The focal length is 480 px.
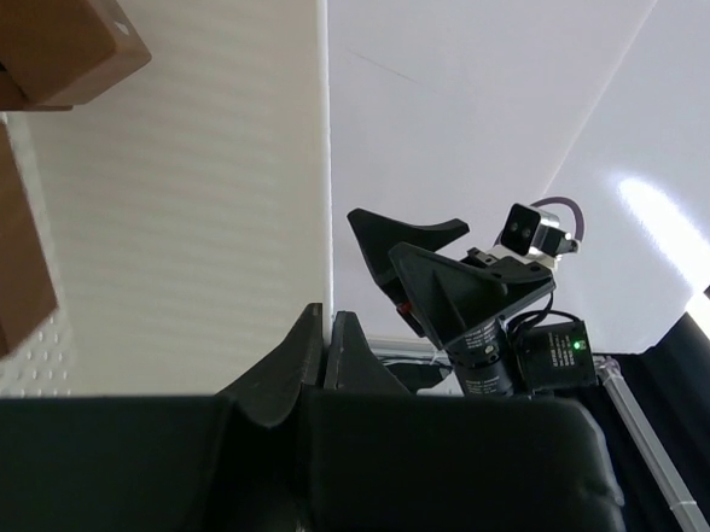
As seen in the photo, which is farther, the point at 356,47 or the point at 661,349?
the point at 661,349

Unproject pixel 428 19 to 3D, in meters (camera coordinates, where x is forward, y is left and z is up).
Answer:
(0.553, -0.086, 0.289)

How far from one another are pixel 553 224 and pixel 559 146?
13.40 inches

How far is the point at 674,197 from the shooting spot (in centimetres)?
78.0

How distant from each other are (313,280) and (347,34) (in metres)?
0.450

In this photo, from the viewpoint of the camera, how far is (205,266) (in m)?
0.206

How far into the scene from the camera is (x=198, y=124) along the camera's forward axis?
7.38 inches

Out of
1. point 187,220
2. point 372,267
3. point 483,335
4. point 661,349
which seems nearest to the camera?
point 187,220

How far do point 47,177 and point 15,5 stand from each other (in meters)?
0.064

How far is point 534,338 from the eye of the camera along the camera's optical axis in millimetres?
405

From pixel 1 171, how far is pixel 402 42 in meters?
0.495

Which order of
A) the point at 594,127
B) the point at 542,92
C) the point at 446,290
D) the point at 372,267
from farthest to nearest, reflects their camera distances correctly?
the point at 594,127 → the point at 542,92 → the point at 372,267 → the point at 446,290

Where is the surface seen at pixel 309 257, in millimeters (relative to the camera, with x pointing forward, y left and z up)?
(203, 19, 4)

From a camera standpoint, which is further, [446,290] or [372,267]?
[372,267]

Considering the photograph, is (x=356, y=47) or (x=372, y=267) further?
(x=356, y=47)

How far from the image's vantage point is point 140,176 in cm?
19.3

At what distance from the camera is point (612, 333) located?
3.345ft

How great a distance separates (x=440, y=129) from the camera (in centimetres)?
65.3

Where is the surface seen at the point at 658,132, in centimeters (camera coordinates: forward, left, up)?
(68.9, -44.3, 19.6)

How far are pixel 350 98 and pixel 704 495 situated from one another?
0.959 metres

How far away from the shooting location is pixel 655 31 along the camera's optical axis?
1.935 feet

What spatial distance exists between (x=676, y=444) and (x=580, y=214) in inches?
22.55

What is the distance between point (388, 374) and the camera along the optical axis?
0.297 ft
